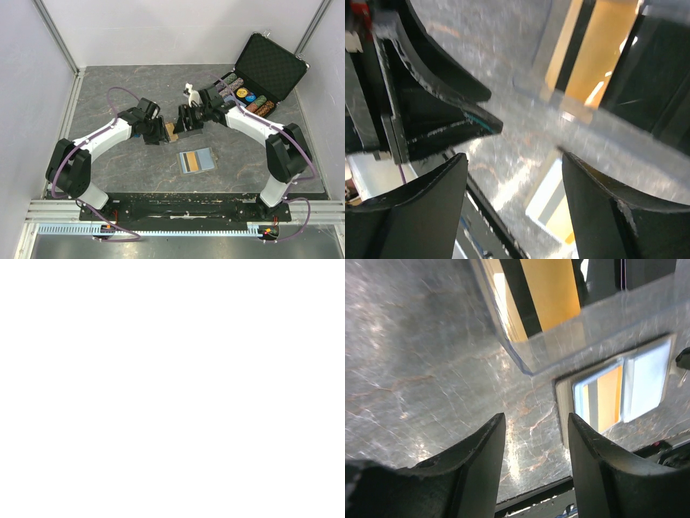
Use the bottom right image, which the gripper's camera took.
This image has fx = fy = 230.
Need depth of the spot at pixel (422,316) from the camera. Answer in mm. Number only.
165

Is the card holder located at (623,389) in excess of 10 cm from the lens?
Yes

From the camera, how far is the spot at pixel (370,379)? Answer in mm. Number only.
175

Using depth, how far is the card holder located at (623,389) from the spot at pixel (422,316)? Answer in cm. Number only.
21.3

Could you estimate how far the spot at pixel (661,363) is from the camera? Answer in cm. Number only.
26.1

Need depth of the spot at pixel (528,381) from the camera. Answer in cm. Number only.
22.1

